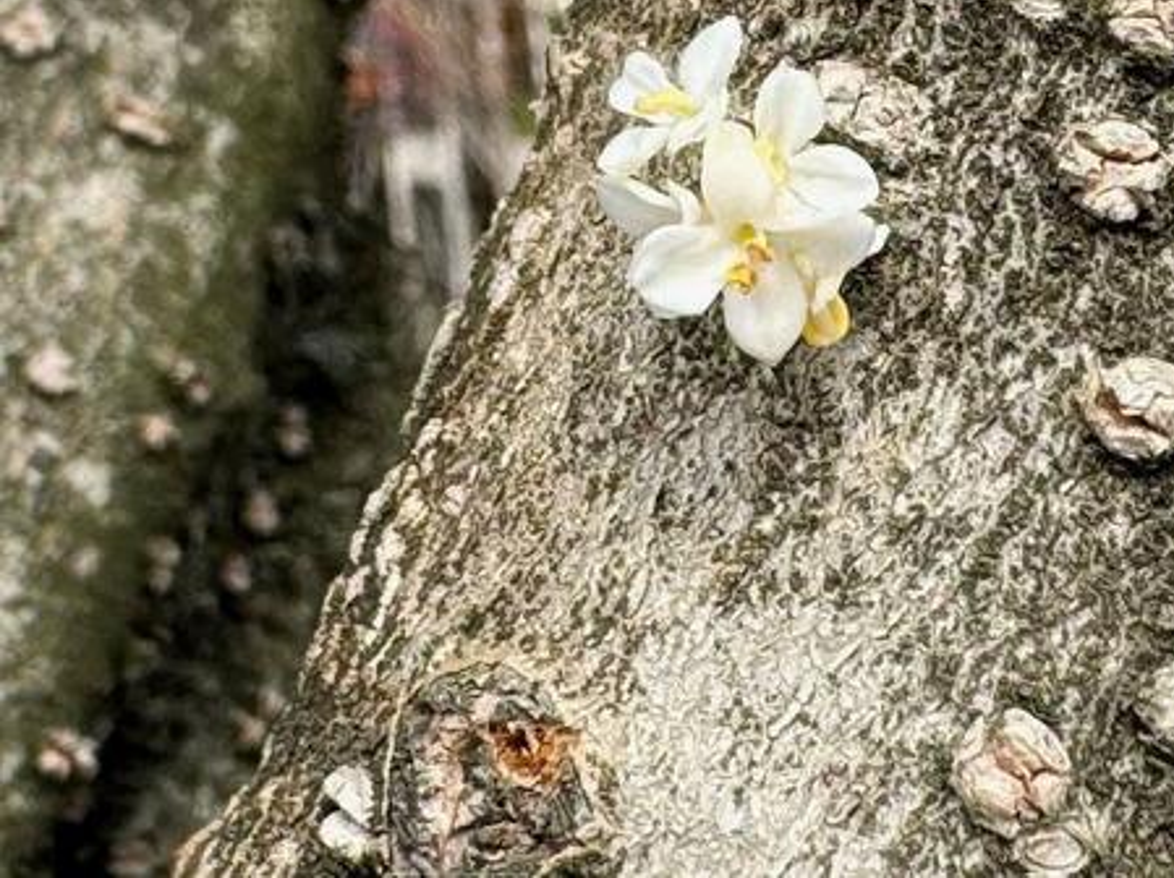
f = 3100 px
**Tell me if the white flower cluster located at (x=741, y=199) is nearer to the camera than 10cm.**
no

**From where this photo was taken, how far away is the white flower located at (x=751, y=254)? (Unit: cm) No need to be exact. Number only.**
24

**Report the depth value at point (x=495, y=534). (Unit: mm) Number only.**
256

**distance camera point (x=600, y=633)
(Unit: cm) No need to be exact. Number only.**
25

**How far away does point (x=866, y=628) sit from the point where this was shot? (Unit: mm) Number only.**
246

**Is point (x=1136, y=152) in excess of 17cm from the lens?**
yes

